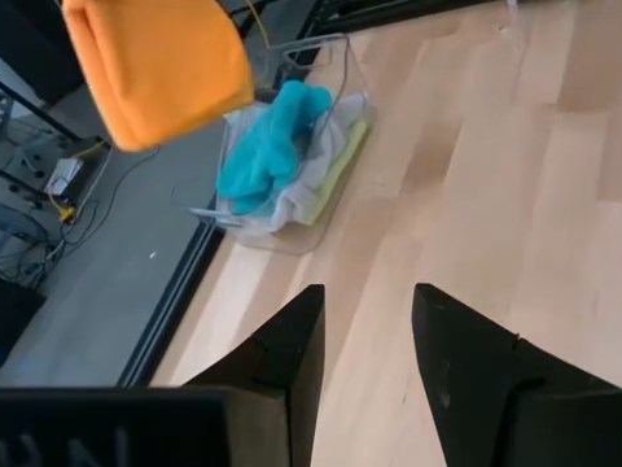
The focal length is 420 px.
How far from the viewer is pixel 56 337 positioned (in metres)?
2.34

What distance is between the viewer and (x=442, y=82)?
523 mm

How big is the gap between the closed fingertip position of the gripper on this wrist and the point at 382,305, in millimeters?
305

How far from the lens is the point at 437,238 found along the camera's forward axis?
41.2cm

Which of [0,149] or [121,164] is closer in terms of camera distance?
[121,164]

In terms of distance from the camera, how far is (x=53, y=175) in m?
3.18

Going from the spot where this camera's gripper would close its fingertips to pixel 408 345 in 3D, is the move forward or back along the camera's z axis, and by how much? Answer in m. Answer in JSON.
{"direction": "forward", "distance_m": 0.261}

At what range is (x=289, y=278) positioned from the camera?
487mm

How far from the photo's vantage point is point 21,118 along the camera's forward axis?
11.802ft

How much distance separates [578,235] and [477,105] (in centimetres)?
20.2

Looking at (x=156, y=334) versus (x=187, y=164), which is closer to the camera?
(x=156, y=334)

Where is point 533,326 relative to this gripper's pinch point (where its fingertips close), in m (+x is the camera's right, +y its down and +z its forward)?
(0.162, 0.053, 0.214)

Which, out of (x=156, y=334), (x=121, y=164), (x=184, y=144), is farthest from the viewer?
(x=121, y=164)

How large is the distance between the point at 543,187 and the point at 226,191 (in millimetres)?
350

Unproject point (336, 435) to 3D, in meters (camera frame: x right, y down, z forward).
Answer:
(0.022, 0.176, 0.362)

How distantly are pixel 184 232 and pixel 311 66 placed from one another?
169.1 centimetres

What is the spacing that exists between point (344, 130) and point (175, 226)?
1.95 meters

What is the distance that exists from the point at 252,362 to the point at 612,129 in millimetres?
437

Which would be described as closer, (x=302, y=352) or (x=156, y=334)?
(x=302, y=352)

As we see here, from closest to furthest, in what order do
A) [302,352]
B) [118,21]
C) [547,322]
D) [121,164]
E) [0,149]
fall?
1. [302,352]
2. [547,322]
3. [118,21]
4. [121,164]
5. [0,149]

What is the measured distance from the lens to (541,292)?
33.3 cm

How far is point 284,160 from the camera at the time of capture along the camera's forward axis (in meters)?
0.44

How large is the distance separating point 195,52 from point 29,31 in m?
4.59

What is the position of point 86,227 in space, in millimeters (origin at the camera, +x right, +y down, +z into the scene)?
(-1491, -38, 2838)

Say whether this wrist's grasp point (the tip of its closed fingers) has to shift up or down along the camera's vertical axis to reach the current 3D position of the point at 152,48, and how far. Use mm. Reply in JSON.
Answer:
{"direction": "up", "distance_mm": 187}

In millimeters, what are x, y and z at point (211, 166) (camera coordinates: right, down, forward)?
(-561, -379, 2412)

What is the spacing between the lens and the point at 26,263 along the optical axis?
2837mm
